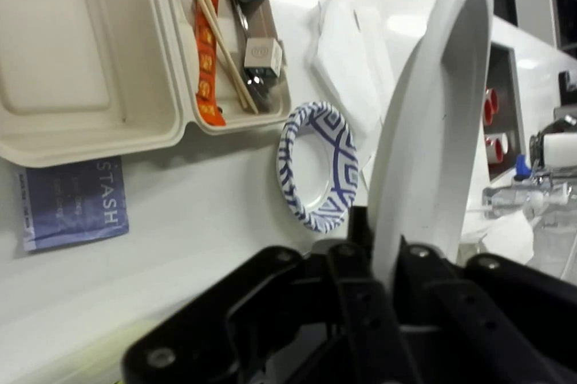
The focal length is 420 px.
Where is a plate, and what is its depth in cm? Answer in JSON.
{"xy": [318, 154], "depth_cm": 53.5}
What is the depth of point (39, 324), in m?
0.286
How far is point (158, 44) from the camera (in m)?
0.333
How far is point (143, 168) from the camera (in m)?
0.354
